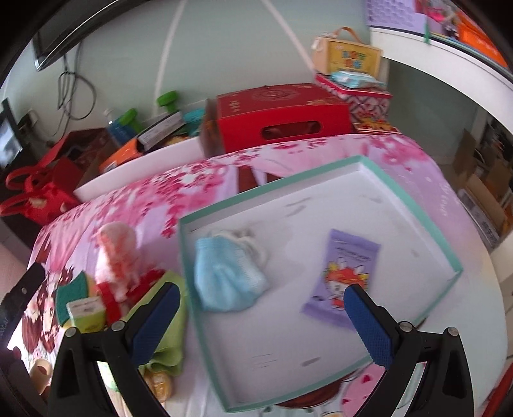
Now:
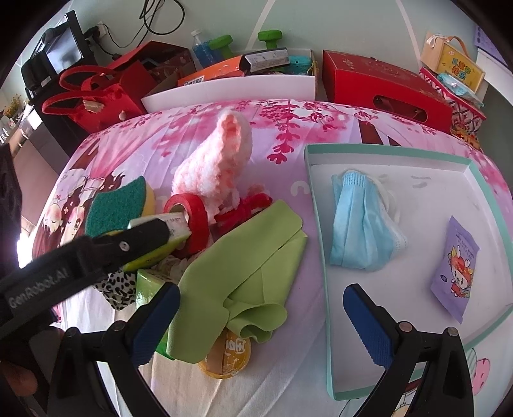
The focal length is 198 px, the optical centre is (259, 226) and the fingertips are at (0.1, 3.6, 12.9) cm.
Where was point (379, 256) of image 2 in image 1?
[240, 298]
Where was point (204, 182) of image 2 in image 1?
[107, 275]
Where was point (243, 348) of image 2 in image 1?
[163, 380]
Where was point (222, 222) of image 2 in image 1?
[133, 296]
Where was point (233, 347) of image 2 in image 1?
[157, 380]
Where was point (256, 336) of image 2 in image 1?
[167, 370]
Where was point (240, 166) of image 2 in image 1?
[129, 256]
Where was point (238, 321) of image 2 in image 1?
[149, 362]
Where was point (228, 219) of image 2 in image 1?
[136, 293]
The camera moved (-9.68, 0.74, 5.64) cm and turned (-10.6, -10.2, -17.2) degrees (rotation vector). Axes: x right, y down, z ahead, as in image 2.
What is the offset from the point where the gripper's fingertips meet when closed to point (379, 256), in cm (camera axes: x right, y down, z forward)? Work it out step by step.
In image 1: (240, 298)
Lens distortion: too large to triangulate
Estimated depth ≈ 13.7 cm
Right of the camera ≈ 9.6 cm
Down from the camera ≈ 2.4 cm
From the fingertips = (right, down, depth) − fingertips = (9.6, 2.4, 13.7) − (0.1, 3.6, 12.9) = (9.5, -1.2, 0.8) cm
Between the fingers? no
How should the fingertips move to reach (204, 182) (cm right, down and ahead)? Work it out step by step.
In image 1: (107, 275)
Lens distortion: too large to triangulate
Estimated depth ≈ 14.0 cm
Right of the camera ≈ -4.1 cm
Down from the camera ≈ -3.2 cm
From the fingertips = (right, down, depth) − fingertips = (-4.1, -3.2, 14.0) − (0.1, 3.6, 12.9) = (-4.2, -6.8, 1.1) cm
Between the fingers? no
